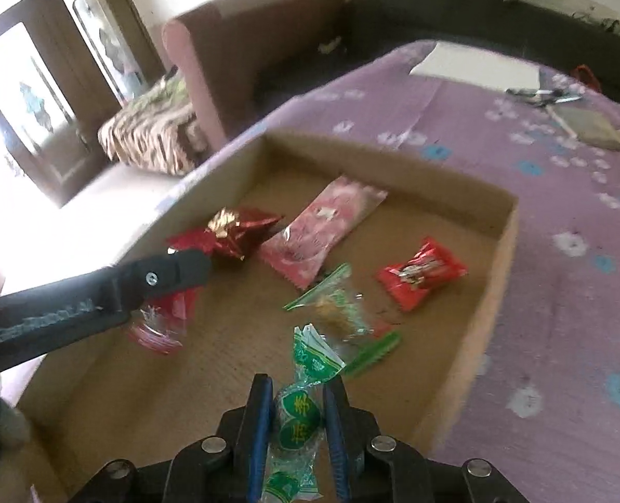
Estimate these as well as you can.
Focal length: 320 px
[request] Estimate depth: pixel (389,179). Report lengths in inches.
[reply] 8.3 inches
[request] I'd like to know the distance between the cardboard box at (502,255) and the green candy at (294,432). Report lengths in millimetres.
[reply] 132 millimetres
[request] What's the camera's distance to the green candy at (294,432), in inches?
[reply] 3.7 inches
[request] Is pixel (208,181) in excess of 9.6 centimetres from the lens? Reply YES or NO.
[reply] YES
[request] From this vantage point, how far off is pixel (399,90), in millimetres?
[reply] 346 millimetres
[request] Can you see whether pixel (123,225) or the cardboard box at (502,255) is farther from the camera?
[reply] Pixel (123,225)
